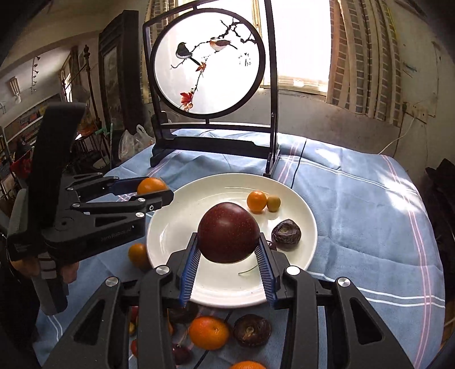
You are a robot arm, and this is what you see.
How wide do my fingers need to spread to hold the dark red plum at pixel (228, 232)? 1.5 in
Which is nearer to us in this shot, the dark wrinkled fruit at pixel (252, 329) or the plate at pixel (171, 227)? the dark wrinkled fruit
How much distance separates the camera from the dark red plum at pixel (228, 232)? 3.9 in
